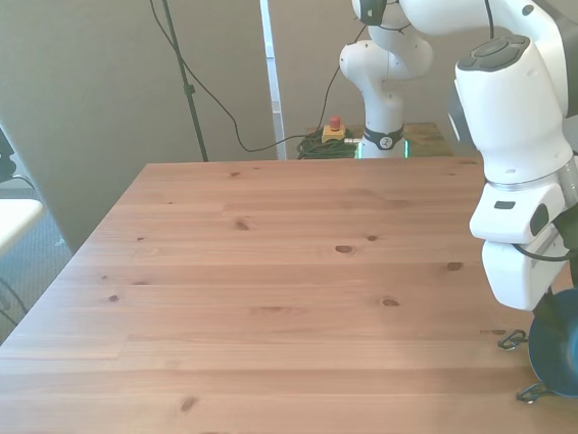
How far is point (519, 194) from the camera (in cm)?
40.7
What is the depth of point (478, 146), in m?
0.423
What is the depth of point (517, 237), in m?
0.385
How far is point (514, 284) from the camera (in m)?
0.403
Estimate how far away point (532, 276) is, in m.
0.412
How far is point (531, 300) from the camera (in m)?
0.410
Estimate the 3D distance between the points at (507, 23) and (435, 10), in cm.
10.0
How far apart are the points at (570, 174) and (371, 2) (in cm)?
49.0
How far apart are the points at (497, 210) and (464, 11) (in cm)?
31.9
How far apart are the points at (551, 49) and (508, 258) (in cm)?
23.6
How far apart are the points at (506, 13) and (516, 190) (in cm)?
27.5
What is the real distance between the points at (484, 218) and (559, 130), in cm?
11.1
